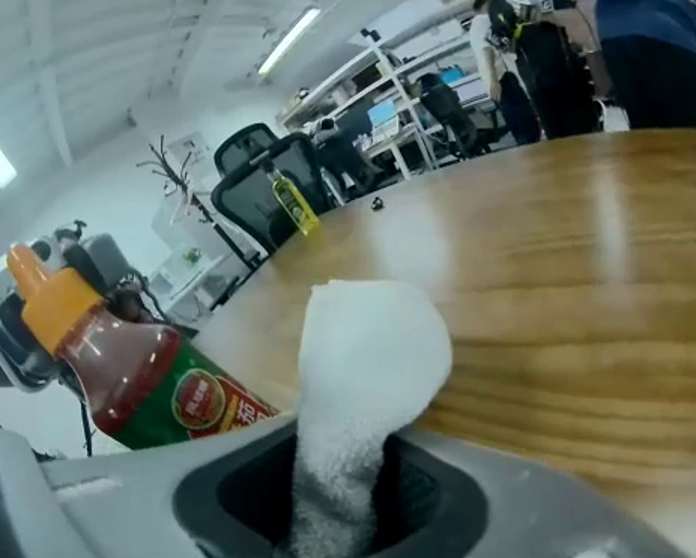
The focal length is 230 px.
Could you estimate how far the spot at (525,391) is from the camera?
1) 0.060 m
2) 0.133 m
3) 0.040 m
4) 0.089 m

4

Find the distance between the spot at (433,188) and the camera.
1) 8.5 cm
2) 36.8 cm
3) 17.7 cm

2

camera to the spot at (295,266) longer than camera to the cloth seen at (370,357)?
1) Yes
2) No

1

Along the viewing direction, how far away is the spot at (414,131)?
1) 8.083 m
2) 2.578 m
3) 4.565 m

2

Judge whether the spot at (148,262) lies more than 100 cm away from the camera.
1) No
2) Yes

2

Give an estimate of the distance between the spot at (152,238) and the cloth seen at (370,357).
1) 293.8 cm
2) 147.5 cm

1

